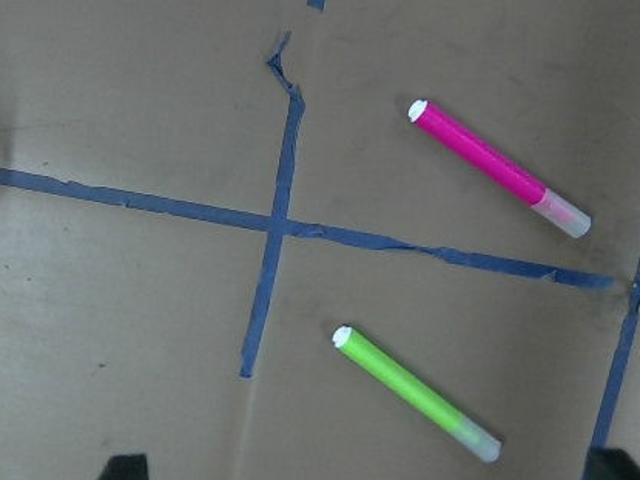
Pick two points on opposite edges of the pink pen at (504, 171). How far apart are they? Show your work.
Physical span ≈ 13.6 cm
Edges: (412, 105), (587, 231)
Apparent span = √((587 − 412)² + (231 − 105)²) = 216 px
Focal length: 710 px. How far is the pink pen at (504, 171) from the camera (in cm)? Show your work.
Depth = focal length × physical span ÷ apparent span = 710 × 13.6 ÷ 216 = 44.7 cm
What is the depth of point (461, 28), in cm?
43.6
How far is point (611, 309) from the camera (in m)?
0.462
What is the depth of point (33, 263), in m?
0.447
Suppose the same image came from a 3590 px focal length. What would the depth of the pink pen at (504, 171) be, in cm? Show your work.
Depth = focal length × physical span ÷ apparent span = 3590 × 13.6 ÷ 216 = 226.0 cm
